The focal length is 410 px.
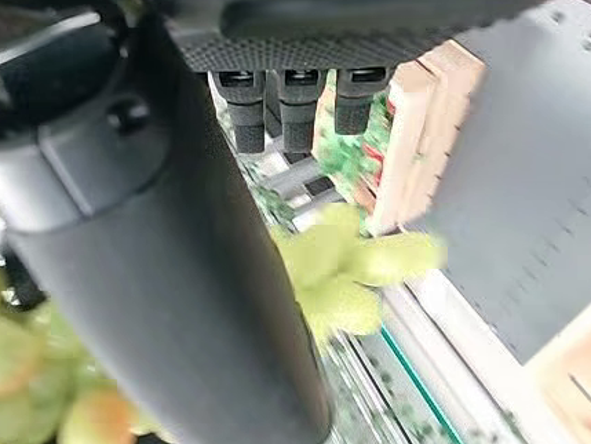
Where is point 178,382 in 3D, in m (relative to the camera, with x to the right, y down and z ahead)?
(-0.020, 0.028, 0.073)

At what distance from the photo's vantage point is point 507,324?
0.918m

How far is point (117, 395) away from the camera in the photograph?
13.7cm

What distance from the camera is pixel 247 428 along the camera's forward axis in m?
0.084

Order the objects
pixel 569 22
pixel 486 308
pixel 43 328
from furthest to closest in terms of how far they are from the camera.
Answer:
pixel 486 308
pixel 569 22
pixel 43 328

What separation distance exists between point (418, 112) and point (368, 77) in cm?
54.5

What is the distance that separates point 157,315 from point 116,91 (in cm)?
3.4

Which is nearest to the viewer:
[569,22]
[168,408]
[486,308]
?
[168,408]

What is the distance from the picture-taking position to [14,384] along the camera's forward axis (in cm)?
11.8

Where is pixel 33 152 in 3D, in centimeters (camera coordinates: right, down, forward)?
(-3.2, -0.9, 4.8)

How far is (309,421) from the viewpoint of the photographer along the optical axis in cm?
9.4

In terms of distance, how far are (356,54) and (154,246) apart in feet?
0.183

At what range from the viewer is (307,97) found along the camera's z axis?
0.480ft

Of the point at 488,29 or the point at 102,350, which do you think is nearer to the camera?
the point at 102,350

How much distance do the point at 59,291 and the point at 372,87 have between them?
10.7 cm

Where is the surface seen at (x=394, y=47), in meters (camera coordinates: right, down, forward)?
(0.019, -0.033, 0.080)

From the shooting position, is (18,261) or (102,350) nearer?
(102,350)

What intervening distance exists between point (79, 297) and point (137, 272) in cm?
1.1

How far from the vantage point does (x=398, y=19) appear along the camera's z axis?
0.061 m

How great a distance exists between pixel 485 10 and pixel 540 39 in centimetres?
60.5

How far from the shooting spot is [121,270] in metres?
0.058

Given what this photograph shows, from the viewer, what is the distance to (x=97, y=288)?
5.9 centimetres

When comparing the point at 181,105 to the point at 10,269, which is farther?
the point at 10,269
